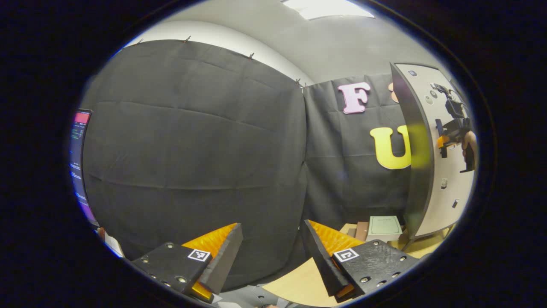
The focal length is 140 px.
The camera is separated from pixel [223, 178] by 57.0cm.
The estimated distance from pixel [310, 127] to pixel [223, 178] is 80.0cm.
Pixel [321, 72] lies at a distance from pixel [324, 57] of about 47.9cm.
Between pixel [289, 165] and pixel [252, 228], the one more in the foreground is pixel [252, 228].
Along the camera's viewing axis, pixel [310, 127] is 104.7cm out.
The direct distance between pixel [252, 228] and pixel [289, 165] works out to 49.5cm.
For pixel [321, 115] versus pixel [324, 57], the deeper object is pixel [324, 57].
